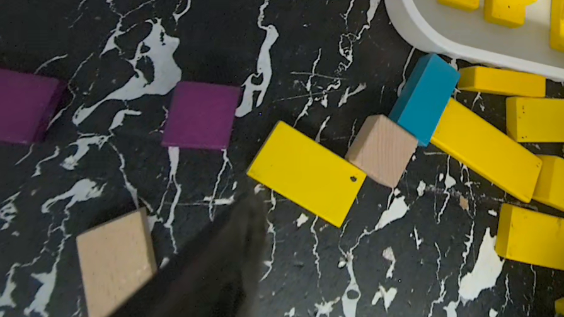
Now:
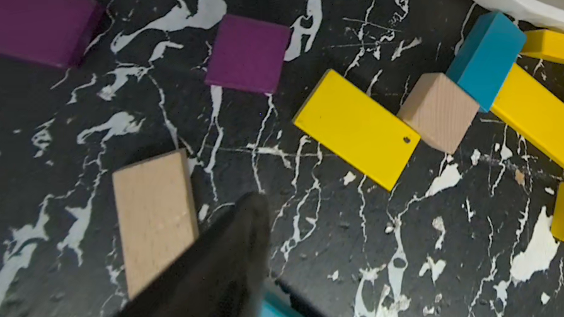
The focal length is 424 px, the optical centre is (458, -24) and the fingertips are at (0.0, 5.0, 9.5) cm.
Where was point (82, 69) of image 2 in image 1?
[45, 143]
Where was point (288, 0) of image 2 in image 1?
[240, 61]
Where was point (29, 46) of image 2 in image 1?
out of view
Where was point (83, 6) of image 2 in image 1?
[46, 85]
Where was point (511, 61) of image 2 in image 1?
[447, 97]
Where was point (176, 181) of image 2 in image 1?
[137, 239]
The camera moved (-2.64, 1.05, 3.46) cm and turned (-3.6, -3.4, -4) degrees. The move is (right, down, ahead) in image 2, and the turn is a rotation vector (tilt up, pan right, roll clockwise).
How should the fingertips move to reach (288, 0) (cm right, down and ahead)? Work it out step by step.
Same point in image 1: (240, 61)
Lens distortion: small
Corrected for the turn = (240, 61) rotated by (3.6, 3.4, 4) degrees = (268, 18)
Parallax in x = 268 - 288 = -20 px
Pixels from centre = 268 - 458 = -190 px
Depth = (focal length · move right - pixels from centre · move ahead) / parallax = (424 · (-2.64) - (-190) · 3.46) / (-20) = (-1119.36 - (-657.4)) / (-20) = -461.96 / (-20) = 23.1 cm
Right of the camera = (x - centre x) · depth / focal length = (288 - 458) · 23.1 / 424 = -9.3 cm
Down from the camera = (y - centre y) · depth / focal length = (0 - (-24)) · 23.1 / 424 = 1.3 cm
Offset = (right, down, depth) - fingertips = (-9.3, 1.3, 23.1) - (0.0, 5.0, 9.5) = (-9.3, -3.7, 13.6) cm
Between the fingers? no
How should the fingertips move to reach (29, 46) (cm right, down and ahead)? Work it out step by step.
Same point in image 1: out of view, so can't triangulate
Depth by eye ≈ 17.1 cm
Right of the camera ≈ -17.4 cm
Down from the camera ≈ 2.7 cm
Offset = (right, down, depth) - fingertips = (-17.4, 2.7, 17.1) - (0.0, 5.0, 9.5) = (-17.4, -2.3, 7.6) cm
Between the fingers? no
